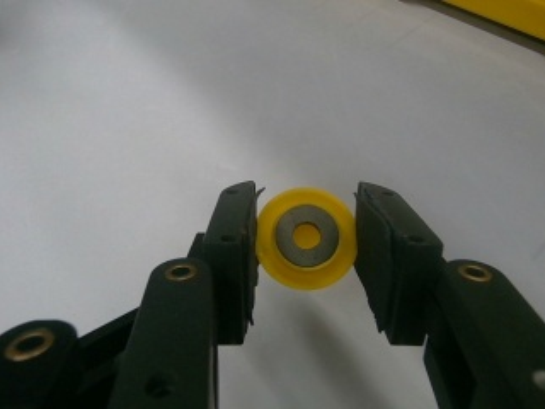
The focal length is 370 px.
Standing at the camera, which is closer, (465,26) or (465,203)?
(465,203)

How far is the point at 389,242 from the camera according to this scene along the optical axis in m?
0.07

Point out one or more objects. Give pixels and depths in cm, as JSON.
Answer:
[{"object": "yellow wheel", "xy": [305, 239], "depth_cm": 8.8}]

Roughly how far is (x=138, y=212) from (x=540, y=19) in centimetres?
21.3

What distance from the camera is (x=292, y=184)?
0.16 m

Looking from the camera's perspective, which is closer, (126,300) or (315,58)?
(126,300)

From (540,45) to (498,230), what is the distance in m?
0.13

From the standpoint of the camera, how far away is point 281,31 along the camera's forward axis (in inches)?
8.86

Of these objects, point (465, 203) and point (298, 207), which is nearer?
point (298, 207)

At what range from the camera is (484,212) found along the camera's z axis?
14.6 cm

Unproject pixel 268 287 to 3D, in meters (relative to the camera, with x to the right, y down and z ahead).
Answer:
(-0.001, 0.030, 0.134)

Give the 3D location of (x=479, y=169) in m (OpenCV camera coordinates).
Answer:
(0.089, -0.015, 0.157)

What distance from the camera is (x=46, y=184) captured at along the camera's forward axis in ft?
0.56

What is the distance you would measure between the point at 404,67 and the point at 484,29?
0.194ft

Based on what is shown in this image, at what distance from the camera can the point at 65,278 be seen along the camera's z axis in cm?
14.2

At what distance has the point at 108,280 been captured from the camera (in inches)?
5.54

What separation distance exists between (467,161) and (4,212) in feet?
0.67

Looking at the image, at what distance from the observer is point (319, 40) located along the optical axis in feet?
0.71
